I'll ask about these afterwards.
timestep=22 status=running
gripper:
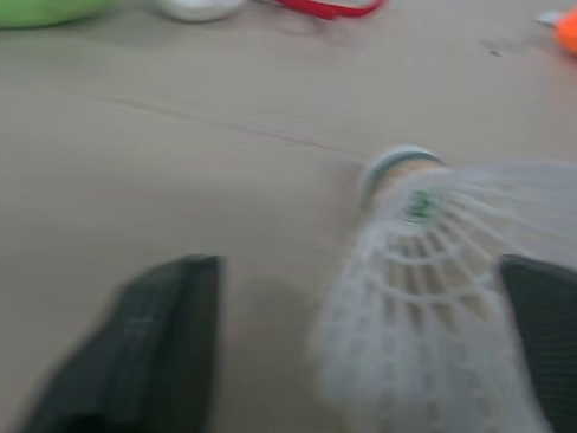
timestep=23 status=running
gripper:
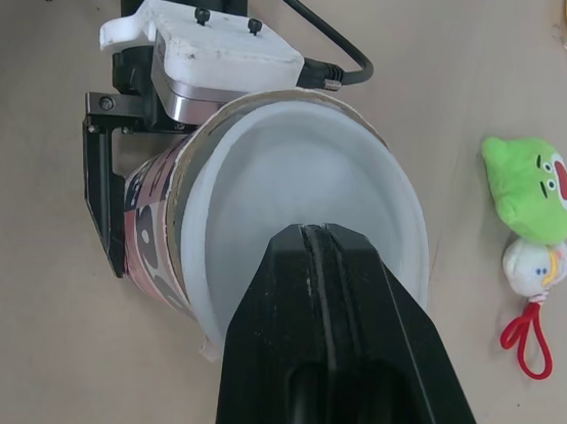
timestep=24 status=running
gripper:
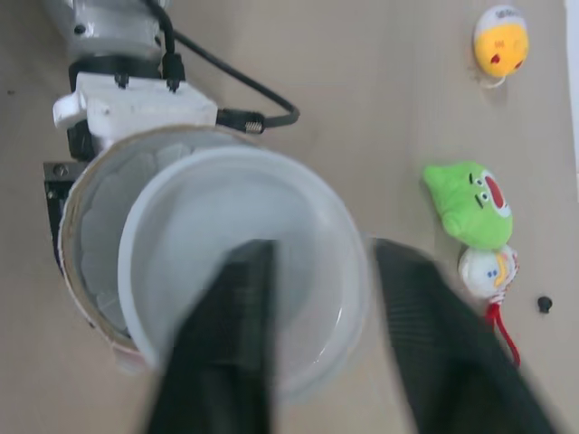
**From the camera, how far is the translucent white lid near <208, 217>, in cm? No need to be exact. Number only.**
10

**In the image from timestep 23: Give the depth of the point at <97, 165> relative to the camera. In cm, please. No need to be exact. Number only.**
18

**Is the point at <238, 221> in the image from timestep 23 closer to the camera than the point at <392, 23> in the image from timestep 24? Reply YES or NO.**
YES

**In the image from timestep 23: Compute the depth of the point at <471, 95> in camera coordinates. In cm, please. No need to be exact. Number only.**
36

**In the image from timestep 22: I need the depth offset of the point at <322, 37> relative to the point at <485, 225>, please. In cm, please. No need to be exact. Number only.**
14

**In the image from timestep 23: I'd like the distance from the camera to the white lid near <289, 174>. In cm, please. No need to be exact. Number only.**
11

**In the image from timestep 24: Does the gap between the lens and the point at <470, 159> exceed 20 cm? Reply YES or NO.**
YES

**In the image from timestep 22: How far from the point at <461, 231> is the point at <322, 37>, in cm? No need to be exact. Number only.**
18

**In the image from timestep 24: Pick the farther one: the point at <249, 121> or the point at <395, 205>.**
point at <395, 205>

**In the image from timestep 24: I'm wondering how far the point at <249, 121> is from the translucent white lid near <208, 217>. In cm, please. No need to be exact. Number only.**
9

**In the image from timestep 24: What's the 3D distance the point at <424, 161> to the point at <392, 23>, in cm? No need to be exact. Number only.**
16

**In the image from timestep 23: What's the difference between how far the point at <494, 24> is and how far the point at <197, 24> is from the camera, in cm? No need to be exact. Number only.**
24

